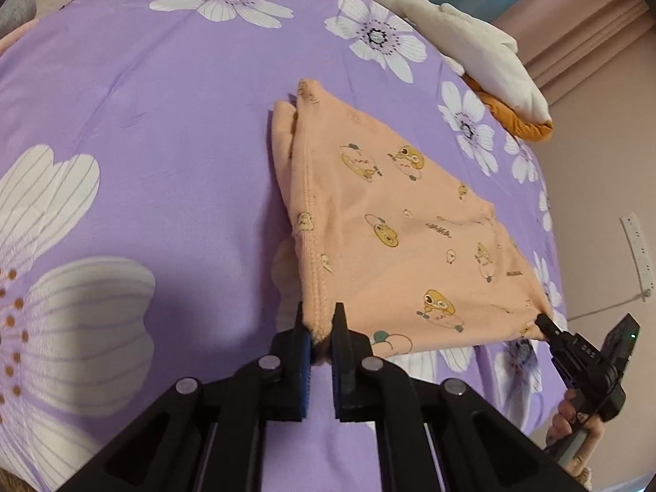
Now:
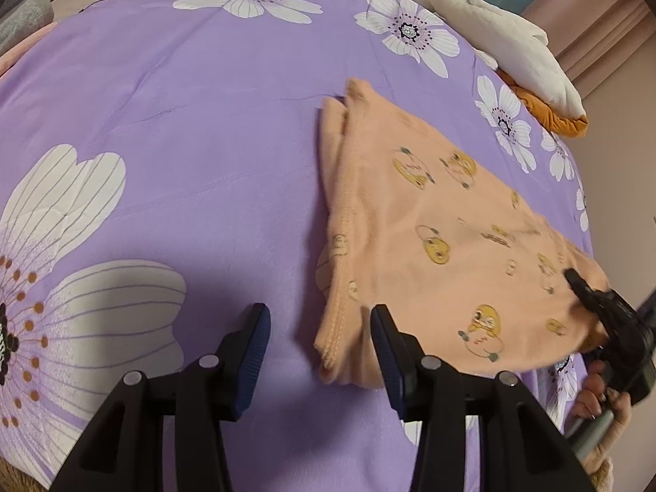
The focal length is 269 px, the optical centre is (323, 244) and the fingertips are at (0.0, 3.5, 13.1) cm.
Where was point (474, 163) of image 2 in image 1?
[422, 157]
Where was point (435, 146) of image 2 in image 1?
[384, 141]
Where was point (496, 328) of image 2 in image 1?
[450, 308]
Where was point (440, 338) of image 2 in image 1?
[401, 316]
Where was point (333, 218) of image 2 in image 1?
[295, 200]
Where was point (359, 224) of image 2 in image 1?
[319, 206]
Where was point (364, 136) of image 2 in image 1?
[313, 133]
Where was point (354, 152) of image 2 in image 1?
[306, 146]
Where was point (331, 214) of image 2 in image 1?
[290, 200]
